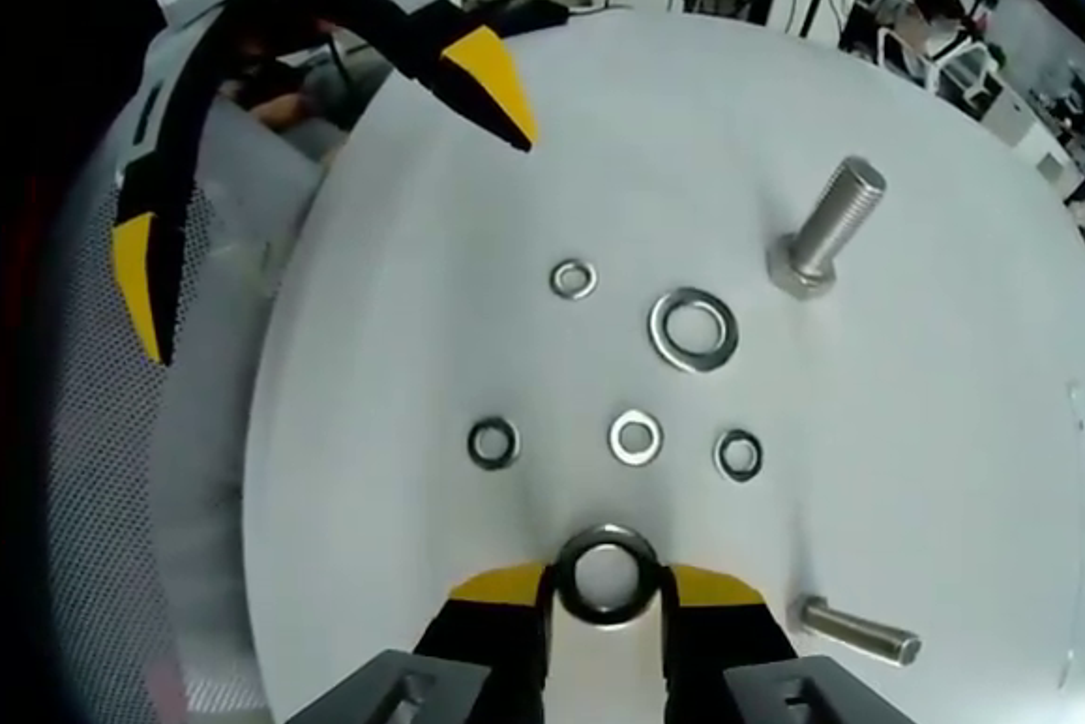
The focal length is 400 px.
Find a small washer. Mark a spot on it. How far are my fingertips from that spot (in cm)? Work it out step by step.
Where the fingertips would meet: pixel (599, 574), depth ≈ 12.5 cm
Small washer: pixel (490, 424), depth ≈ 13.6 cm
Forward = object depth − fingertip depth = 13.6 − 12.5 = 1.1 cm
Right of the fingertips ≈ -3.8 cm
Down from the fingertips ≈ -5.1 cm
Straight-line distance = √(forward² + right² + down²) = √(1.1² + (-3.8)² + (-5.1)²) = 6.5 cm
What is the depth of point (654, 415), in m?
0.136
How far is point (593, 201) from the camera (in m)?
0.167
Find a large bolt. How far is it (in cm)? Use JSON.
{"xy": [802, 256], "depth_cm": 14.0}
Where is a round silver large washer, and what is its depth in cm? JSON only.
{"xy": [698, 362], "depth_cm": 14.1}
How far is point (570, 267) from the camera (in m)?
0.155
